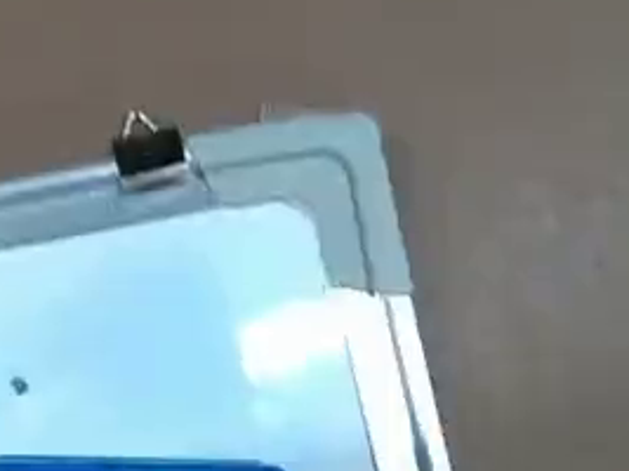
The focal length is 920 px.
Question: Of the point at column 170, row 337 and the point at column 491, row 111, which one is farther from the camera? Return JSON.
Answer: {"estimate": "point at column 491, row 111"}

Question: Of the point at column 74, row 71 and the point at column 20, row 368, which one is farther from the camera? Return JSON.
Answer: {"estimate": "point at column 74, row 71"}

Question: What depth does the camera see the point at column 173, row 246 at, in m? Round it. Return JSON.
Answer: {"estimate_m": 0.22}

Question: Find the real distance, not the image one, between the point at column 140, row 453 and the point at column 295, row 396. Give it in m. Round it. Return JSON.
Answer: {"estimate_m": 0.04}

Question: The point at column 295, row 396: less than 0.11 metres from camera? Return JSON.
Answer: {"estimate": false}

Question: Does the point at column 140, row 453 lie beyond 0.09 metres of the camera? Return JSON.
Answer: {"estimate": true}

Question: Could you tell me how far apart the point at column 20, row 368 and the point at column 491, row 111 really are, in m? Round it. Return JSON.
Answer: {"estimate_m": 0.14}

